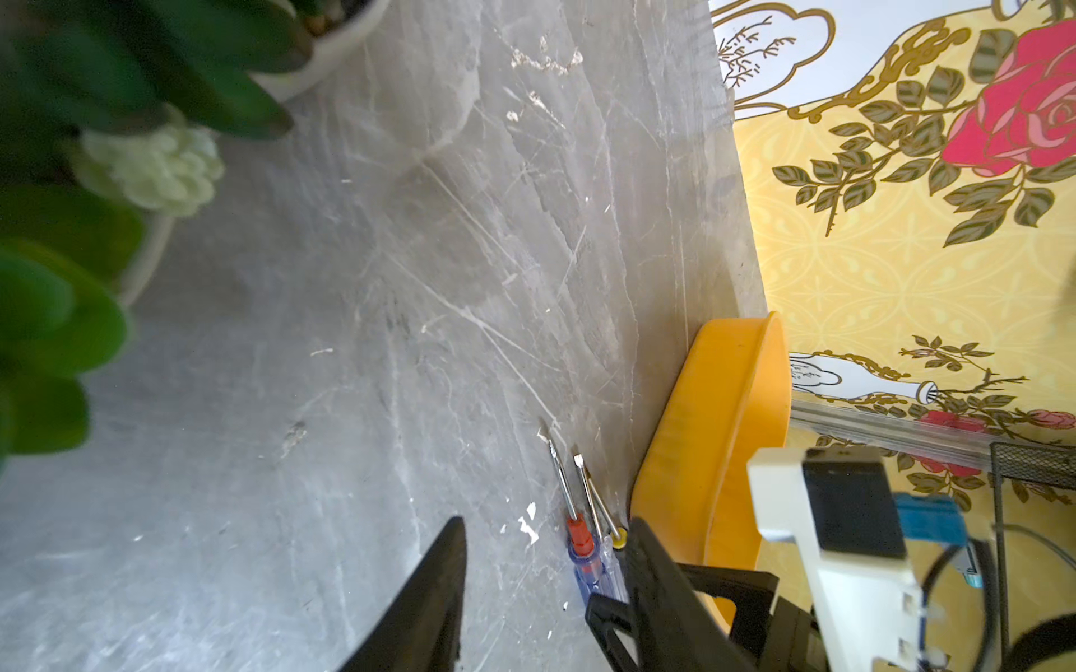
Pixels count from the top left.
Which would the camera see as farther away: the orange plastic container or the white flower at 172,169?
The orange plastic container.
